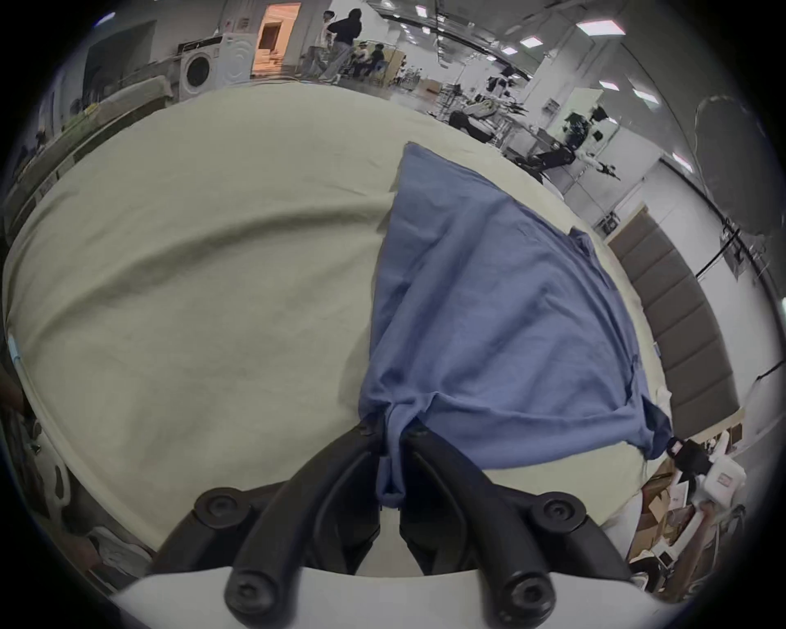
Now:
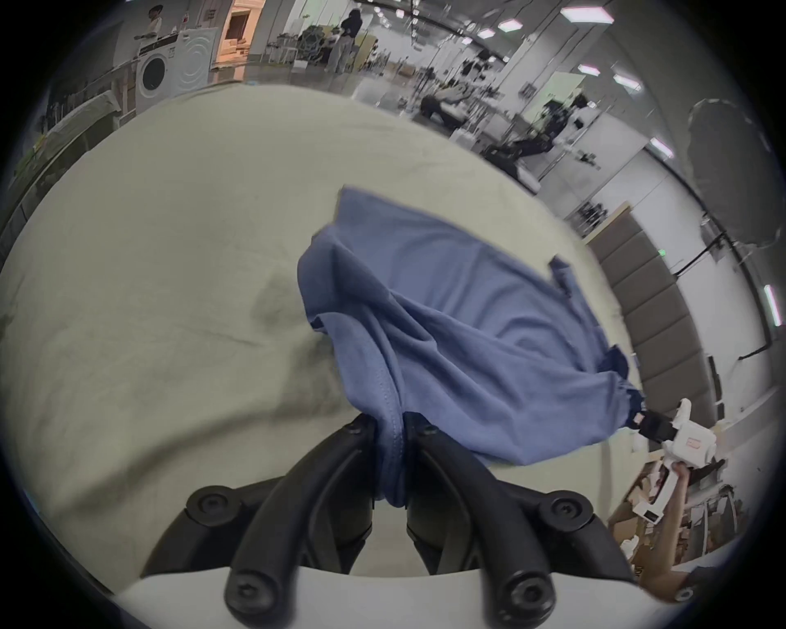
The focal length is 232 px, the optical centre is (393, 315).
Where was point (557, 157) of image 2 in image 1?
[580, 170]
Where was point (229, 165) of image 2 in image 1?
[318, 120]
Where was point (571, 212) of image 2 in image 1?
[595, 222]
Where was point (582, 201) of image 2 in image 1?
[605, 212]
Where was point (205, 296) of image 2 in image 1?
[321, 168]
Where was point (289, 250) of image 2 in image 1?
[380, 163]
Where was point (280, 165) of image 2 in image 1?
[359, 127]
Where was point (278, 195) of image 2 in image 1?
[364, 140]
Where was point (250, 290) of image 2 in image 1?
[357, 173]
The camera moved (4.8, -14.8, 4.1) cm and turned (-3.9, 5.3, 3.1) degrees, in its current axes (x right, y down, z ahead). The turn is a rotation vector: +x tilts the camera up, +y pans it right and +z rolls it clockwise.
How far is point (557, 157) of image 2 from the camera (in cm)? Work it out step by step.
In image 1: (580, 170)
Lens distortion: too large to triangulate
Depth by eye: about 225.2 cm
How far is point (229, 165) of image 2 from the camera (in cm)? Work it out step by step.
In image 1: (318, 120)
Lens distortion: too large to triangulate
Depth by eye: about 21.9 cm
